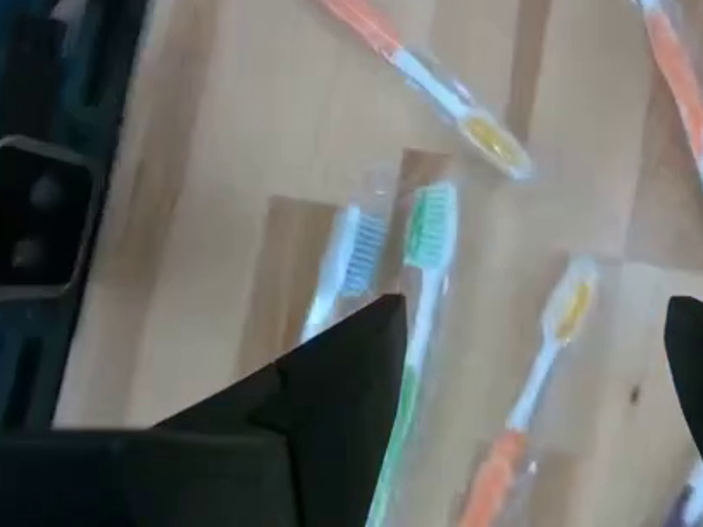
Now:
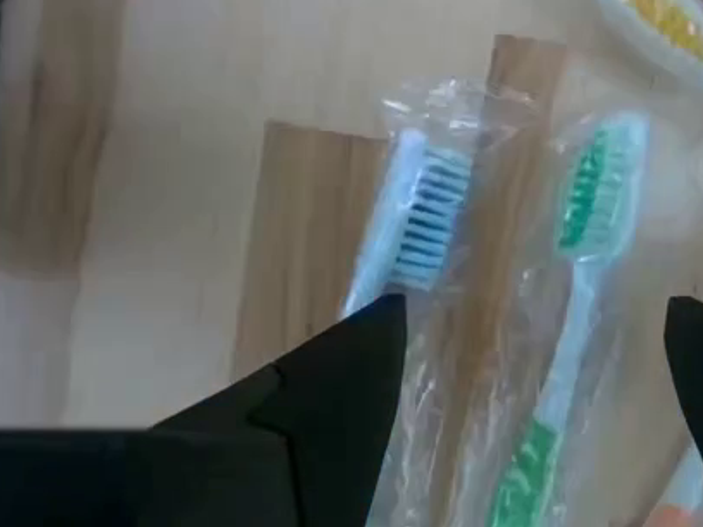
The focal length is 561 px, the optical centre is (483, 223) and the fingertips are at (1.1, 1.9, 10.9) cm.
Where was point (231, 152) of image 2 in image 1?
[250, 213]
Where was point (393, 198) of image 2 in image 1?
[342, 242]
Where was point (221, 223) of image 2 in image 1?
[241, 256]
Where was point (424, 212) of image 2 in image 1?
[360, 252]
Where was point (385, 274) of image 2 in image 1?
[339, 289]
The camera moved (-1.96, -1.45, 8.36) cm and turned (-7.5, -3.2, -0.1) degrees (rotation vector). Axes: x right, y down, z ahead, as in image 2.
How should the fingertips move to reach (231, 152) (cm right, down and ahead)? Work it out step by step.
Same point in image 1: (250, 213)
Lens distortion: small
Without the rotation = (250, 213) rotated by (7.5, 3.2, 0.1) degrees = (284, 140)
Parallax in x = 284 - 231 = 53 px
Pixels from centre = 284 - 483 = -199 px
Depth = (focal length * move right - pixels from centre * move ahead) / parallax = (561 * (-1.96) - (-199) * 8.36) / 53 = (-1099.56 - (-1663.64)) / 53 = 564.08 / 53 = 10.6 cm
Right of the camera = (x - centre x) * depth / focal length = (231 - 483) * 10.6 / 561 = -4.8 cm
Down from the camera = (y - centre y) * depth / focal length = (152 - 223) * 10.6 / 561 = -1.3 cm
From the fingertips = (right, down, depth) - fingertips = (-4.8, -1.3, 10.6) - (1.1, 1.9, 10.9) = (-5.9, -3.2, -0.3) cm
If I closed now, would that point be between the fingertips? no
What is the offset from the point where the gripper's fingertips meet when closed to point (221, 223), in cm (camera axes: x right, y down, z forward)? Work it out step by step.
Same point in image 1: (241, 256)
Lens distortion: small
Without the rotation = (241, 256) rotated by (7.5, 3.2, 0.1) degrees = (277, 182)
Parallax in x = 277 - 221 = 56 px
Pixels from centre = 277 - 483 = -206 px
Depth = (focal length * move right - pixels from centre * move ahead) / parallax = (561 * (-1.96) - (-206) * 8.36) / 56 = (-1099.56 - (-1722.16)) / 56 = 622.6 / 56 = 11.1 cm
Right of the camera = (x - centre x) * depth / focal length = (221 - 483) * 11.1 / 561 = -5.2 cm
Down from the camera = (y - centre y) * depth / focal length = (223 - 223) * 11.1 / 561 = 0.0 cm
From the fingertips = (right, down, depth) - fingertips = (-5.2, 0.0, 11.1) - (1.1, 1.9, 10.9) = (-6.3, -1.9, 0.2) cm
If I closed now, would that point be between the fingertips? no
